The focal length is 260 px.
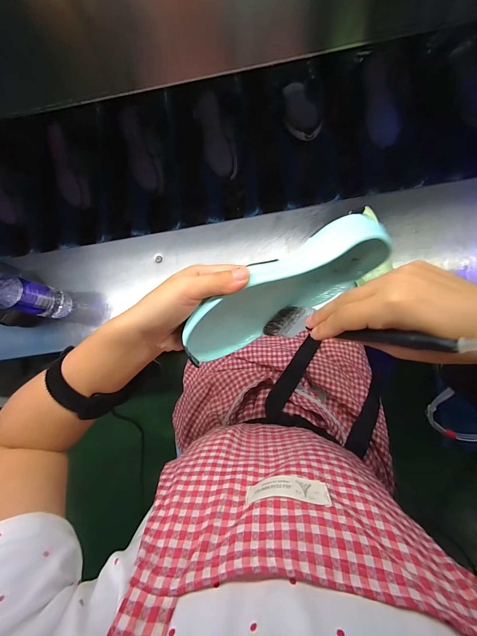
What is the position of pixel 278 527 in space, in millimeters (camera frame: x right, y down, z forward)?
(27, 141, 179)

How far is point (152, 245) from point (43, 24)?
1.159 ft

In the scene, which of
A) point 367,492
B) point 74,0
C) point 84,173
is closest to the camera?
point 367,492

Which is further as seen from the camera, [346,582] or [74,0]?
[74,0]

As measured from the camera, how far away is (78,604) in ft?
0.492

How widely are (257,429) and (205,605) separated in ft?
0.707

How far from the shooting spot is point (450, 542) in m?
0.492

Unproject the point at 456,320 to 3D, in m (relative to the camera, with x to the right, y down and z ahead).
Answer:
(0.131, 0.001, 0.159)

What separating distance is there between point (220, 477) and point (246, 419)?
196 millimetres

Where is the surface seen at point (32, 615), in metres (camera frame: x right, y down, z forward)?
(-0.108, 0.156, 0.139)

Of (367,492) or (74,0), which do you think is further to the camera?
(74,0)

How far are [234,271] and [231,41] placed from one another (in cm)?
58.8

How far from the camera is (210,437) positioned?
1.022 feet

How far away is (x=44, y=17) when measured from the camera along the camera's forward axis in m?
0.384

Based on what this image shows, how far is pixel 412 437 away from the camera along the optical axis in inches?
22.89

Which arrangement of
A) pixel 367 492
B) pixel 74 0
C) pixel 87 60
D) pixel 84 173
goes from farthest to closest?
pixel 84 173 > pixel 87 60 > pixel 74 0 > pixel 367 492

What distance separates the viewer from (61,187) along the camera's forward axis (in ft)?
2.224

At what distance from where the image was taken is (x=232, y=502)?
0.210m

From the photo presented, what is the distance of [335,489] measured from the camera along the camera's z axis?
21.8 cm

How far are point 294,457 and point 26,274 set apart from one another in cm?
69.0

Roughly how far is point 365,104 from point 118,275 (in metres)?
0.700

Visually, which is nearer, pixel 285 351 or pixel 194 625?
pixel 194 625

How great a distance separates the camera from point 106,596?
15.3 centimetres
